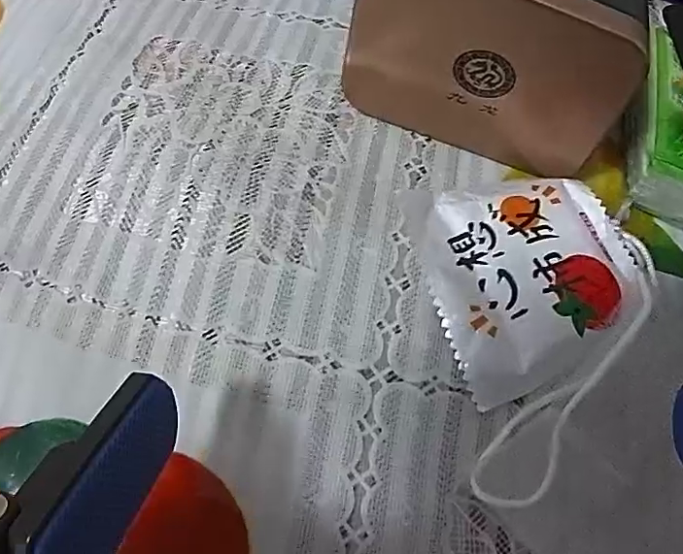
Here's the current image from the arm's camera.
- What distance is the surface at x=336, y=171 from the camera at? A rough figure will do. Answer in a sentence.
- The depth is 0.17 m.
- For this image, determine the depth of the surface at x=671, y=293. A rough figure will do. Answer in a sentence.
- The surface at x=671, y=293 sits about 0.17 m away.
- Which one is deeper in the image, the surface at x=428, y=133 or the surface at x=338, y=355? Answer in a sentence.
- The surface at x=428, y=133 is farther.
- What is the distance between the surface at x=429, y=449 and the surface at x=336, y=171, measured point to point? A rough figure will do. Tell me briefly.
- Looks like 0.08 m.
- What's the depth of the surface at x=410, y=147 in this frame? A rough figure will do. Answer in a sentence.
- The depth is 0.18 m.
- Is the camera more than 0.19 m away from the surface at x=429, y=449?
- No.
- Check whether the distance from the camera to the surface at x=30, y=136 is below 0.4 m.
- Yes.
